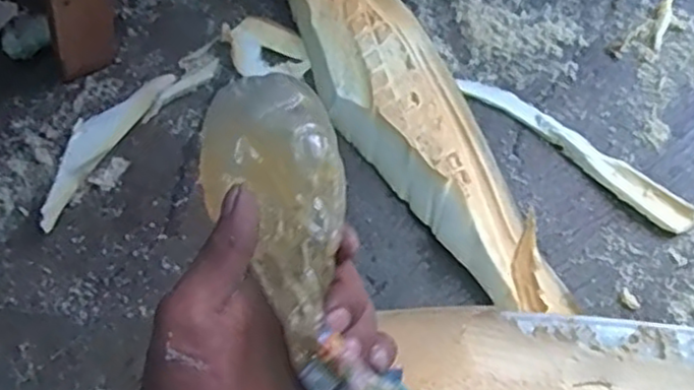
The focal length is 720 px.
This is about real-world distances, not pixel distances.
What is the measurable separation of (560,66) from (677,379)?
42.5 centimetres

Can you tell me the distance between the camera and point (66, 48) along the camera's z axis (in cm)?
67.3

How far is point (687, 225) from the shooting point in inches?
27.10

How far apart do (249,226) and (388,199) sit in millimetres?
391

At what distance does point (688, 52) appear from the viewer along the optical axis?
30.25 inches

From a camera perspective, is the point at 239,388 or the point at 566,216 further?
the point at 566,216

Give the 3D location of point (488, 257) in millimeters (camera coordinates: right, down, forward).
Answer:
(127, 56, 641)

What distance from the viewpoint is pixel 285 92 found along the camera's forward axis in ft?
1.13

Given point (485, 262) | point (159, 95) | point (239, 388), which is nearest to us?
point (239, 388)

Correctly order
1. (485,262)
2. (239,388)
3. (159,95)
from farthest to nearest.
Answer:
1. (159,95)
2. (485,262)
3. (239,388)

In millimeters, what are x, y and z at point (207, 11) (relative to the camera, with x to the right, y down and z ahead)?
(-148, -194, 764)

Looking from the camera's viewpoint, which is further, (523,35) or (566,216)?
(523,35)

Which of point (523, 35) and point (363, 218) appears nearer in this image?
point (363, 218)

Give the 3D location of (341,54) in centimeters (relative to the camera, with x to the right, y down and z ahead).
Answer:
(-0.6, -14.0, 72.4)

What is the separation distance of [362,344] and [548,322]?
0.14 m

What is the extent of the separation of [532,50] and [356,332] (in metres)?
0.52

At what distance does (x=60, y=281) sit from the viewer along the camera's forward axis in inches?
25.42

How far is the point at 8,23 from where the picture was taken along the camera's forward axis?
73.7cm

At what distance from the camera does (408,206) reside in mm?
681

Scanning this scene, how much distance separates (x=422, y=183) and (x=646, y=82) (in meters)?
0.27

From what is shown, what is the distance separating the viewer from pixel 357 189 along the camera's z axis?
696mm

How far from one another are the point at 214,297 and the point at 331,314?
2.10 inches

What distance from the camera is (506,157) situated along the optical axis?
28.09 inches
